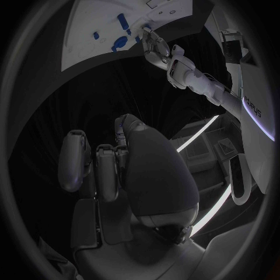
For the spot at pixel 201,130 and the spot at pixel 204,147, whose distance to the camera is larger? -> spot at pixel 204,147
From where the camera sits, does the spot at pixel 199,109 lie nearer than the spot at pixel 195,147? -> Yes.
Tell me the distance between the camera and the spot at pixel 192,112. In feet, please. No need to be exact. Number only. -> 4
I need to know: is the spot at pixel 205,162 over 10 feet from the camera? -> No.
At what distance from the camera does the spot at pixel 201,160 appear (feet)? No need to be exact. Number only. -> 6
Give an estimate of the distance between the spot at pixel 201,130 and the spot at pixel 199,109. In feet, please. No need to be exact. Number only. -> 3
